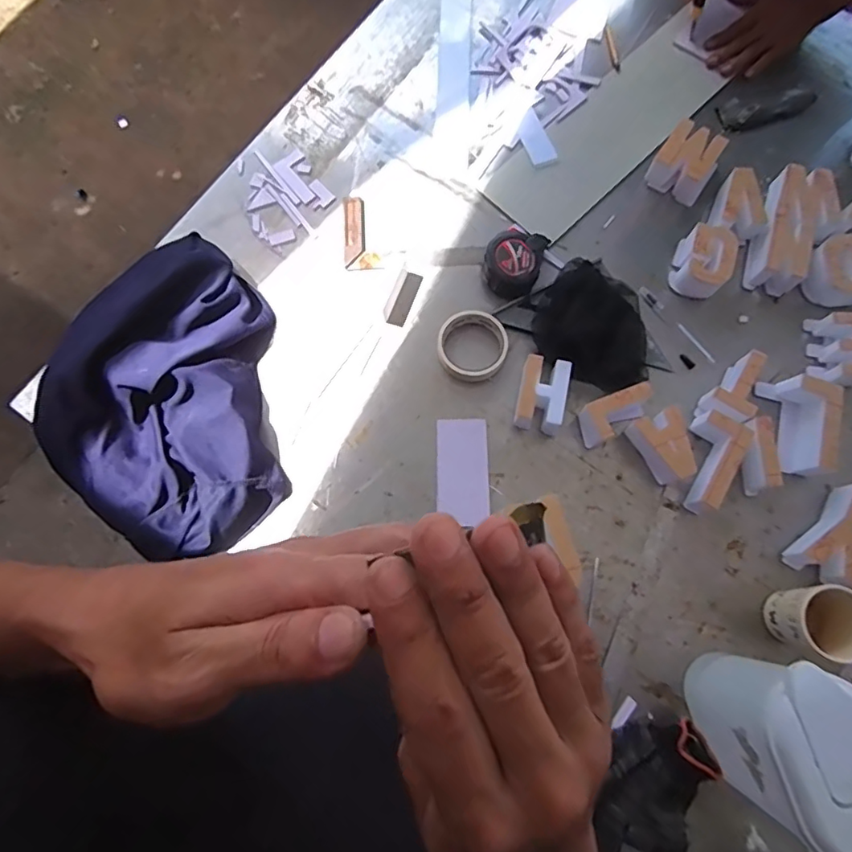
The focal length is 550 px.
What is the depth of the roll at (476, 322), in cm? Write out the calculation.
Opposite edges: (436, 346), (508, 346)
Physical size ≈ 9.4 cm
Size in the image = 508 - 436 = 72 px
Depth = focal length × physical size / size in the image = 550 × 9.4 / 72 = 71.8 cm
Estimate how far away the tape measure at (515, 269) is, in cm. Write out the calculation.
Opposite edges: (522, 230), (501, 298)
Physical size ≈ 9.6 cm
Size in the image = √((522 - 501)² + (298 - 230)²) = 71 px
Depth = focal length × physical size / size in the image = 550 × 9.6 / 71 = 74.4 cm
